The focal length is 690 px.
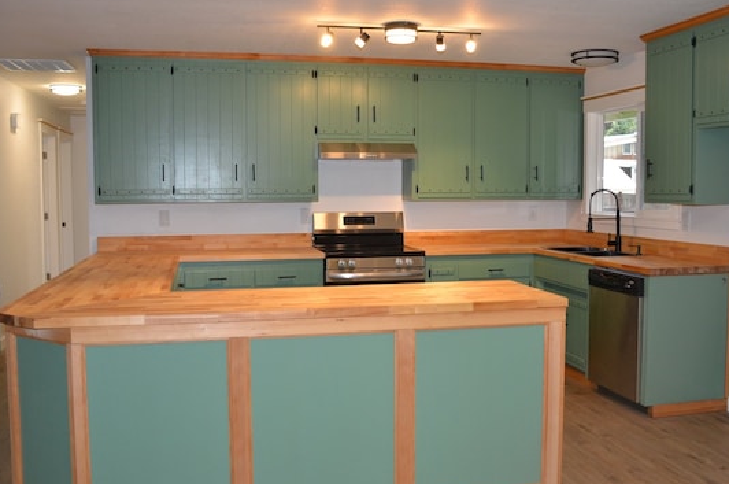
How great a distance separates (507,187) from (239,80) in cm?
234

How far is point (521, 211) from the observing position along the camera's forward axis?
6.17 m

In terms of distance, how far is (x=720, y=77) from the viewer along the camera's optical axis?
3.96 m

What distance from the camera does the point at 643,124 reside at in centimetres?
514

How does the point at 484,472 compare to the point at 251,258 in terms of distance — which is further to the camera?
the point at 251,258

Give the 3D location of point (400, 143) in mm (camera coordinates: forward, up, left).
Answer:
(5565, 795, -294)

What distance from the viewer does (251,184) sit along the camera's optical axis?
5370 millimetres

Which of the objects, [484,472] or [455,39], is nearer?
[484,472]

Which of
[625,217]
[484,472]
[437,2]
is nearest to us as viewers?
[484,472]

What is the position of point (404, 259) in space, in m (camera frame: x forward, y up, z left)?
(5.24, -0.14, -0.31)

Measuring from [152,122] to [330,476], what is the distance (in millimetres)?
3353

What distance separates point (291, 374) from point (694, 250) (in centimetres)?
309

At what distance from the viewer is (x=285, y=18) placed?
413cm

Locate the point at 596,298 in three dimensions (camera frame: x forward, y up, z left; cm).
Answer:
(464, -38, -158)

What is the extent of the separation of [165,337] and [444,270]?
3024 mm

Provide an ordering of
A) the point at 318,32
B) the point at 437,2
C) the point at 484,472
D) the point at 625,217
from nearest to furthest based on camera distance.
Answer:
the point at 484,472 → the point at 437,2 → the point at 318,32 → the point at 625,217

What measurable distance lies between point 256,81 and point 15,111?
112 inches

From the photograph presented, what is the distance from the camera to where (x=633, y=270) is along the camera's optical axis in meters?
4.24

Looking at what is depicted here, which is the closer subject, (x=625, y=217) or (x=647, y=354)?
(x=647, y=354)

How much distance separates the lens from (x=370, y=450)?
2.84 m

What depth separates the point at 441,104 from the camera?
5.60 metres

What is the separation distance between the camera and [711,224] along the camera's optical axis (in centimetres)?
440

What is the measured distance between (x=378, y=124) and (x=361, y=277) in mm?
1261
